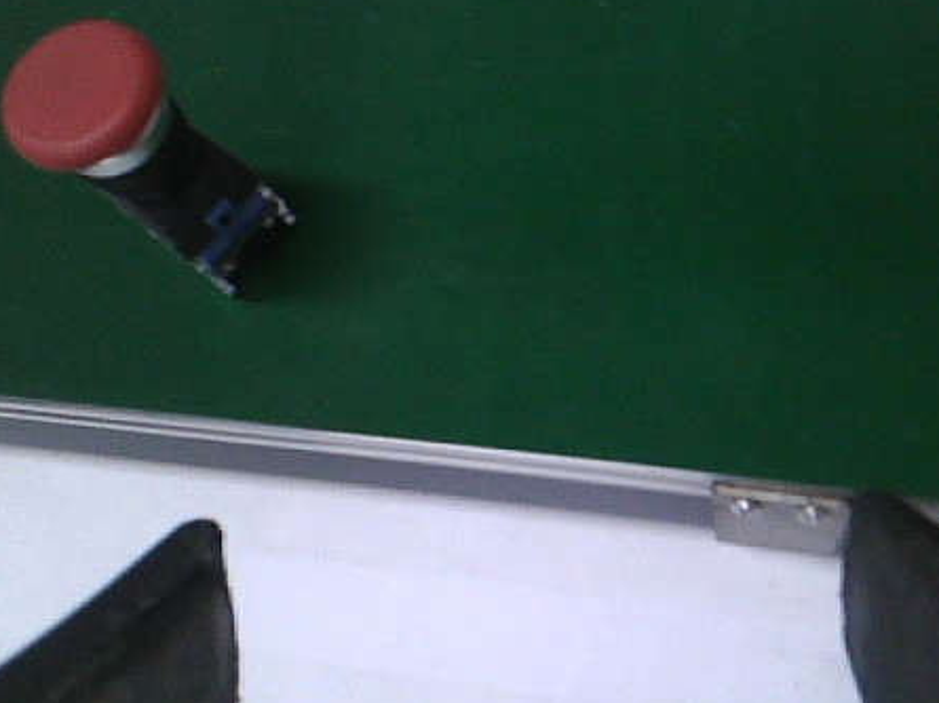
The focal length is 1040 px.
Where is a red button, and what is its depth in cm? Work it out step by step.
Pixel: (83, 93)
Opposite edges: (5, 127), (158, 60)
Size in the image = √((158 - 5)² + (127 - 60)²) = 167 px
Actual size ≈ 3.6 cm
Distance = focal length · actual size / size in the image = 1040 · 3.6 / 167 = 22.4 cm
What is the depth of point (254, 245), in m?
0.288
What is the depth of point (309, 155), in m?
0.309
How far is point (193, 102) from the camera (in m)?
0.324
